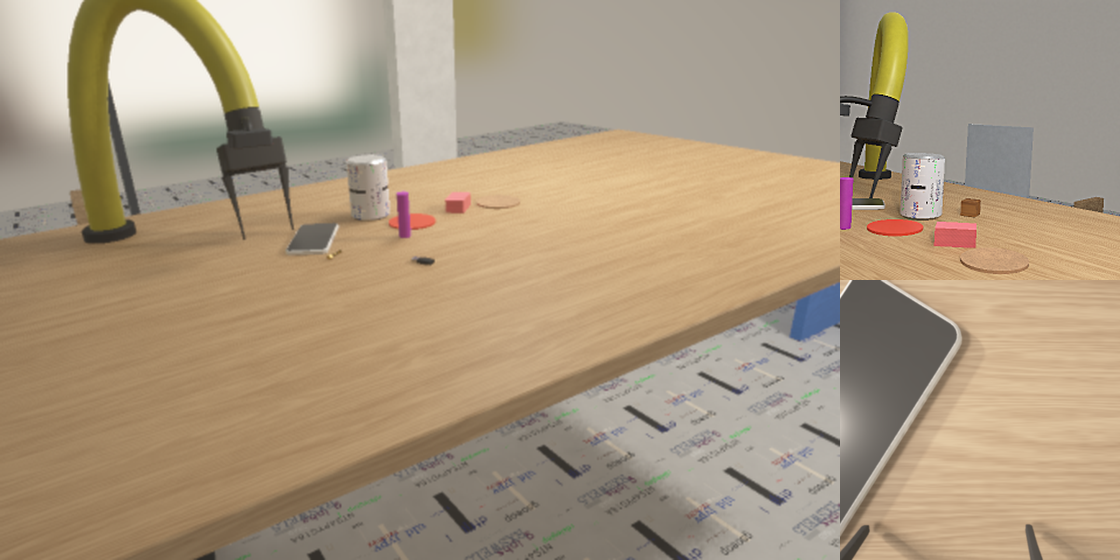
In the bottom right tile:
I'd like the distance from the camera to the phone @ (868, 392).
Maybe 16 centimeters.

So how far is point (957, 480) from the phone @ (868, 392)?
7 centimeters or so.

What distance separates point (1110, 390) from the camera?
Around 17 centimeters.

